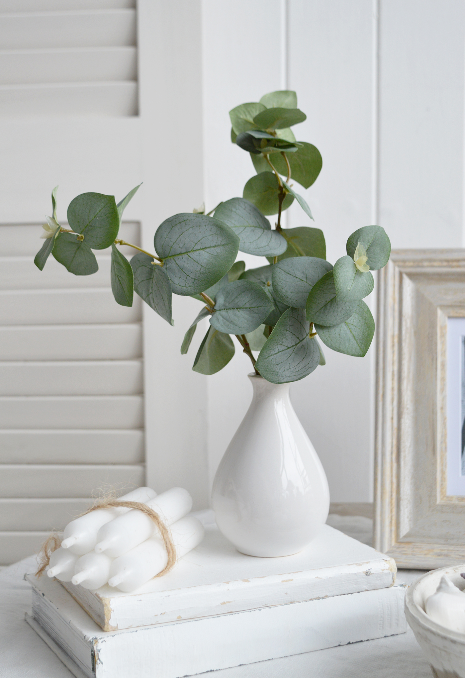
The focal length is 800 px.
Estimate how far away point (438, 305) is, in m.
0.776
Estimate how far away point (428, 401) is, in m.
0.772
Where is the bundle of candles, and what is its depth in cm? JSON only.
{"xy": [125, 541], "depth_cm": 59.3}
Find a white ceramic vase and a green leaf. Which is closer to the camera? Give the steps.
White ceramic vase: at (270, 478), depth ≈ 64.6 cm
Green leaf: at (195, 251), depth ≈ 58.3 cm
Comparison: 58.3 < 64.6
Closer: green leaf
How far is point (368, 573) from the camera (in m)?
0.645
